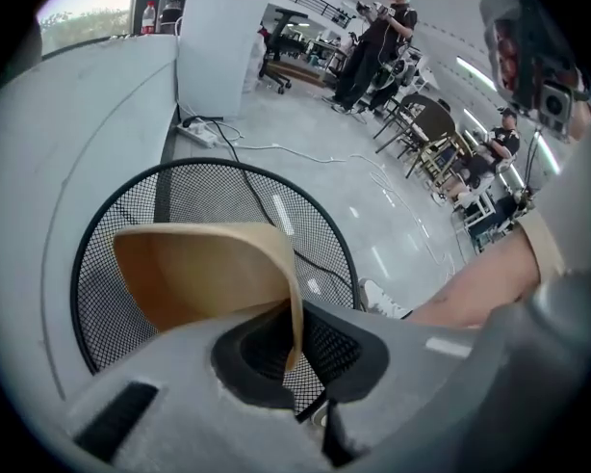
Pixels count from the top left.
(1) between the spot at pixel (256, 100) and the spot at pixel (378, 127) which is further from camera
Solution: The spot at pixel (378, 127).
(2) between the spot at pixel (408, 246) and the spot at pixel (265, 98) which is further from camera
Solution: The spot at pixel (265, 98).
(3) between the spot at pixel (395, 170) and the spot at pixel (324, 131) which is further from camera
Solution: The spot at pixel (395, 170).
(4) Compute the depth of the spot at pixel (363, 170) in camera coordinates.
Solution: Approx. 80.4 cm.
